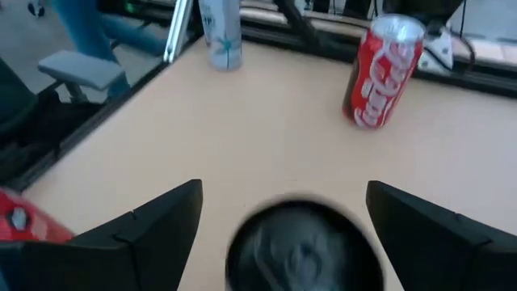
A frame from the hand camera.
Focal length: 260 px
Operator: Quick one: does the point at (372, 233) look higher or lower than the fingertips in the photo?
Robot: lower
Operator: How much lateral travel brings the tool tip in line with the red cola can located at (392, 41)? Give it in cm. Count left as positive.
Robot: -12.1
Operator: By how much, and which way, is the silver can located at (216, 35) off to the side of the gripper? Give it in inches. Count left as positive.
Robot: 3.1
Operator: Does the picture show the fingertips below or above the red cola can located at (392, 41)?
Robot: below
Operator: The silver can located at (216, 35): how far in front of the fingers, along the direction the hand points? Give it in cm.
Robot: 32.3
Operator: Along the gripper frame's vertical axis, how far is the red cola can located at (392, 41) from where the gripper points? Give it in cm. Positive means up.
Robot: 6.3
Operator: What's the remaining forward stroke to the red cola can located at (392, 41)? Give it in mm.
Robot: 185
